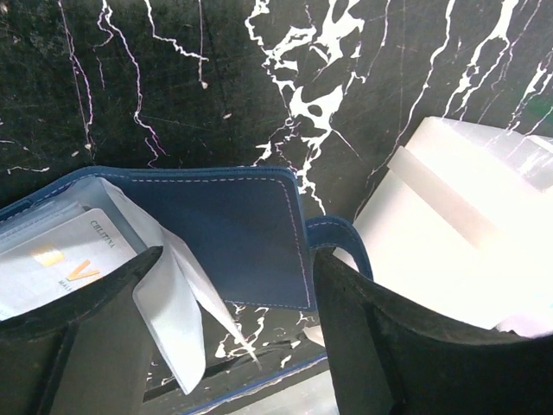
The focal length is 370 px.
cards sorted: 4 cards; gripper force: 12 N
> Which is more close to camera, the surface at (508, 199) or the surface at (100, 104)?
surface at (100, 104)
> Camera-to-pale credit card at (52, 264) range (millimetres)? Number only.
139
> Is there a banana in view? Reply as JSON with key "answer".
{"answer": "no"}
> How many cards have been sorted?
4 cards
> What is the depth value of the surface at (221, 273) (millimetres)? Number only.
171
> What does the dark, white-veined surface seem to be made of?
Marble or similar stone
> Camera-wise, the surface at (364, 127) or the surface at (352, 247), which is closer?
surface at (352, 247)
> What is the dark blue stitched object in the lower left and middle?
An open wallet
